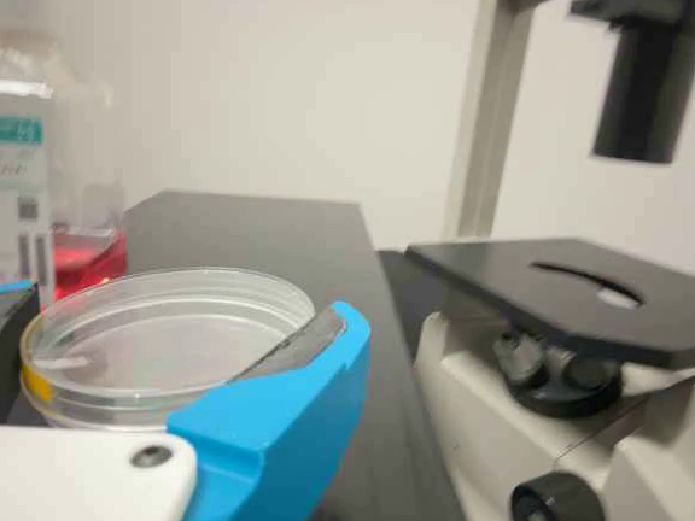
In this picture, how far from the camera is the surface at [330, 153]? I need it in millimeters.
1002
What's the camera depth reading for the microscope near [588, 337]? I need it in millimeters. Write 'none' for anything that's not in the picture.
259
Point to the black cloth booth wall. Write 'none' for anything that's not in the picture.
none
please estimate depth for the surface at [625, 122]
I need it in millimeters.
309
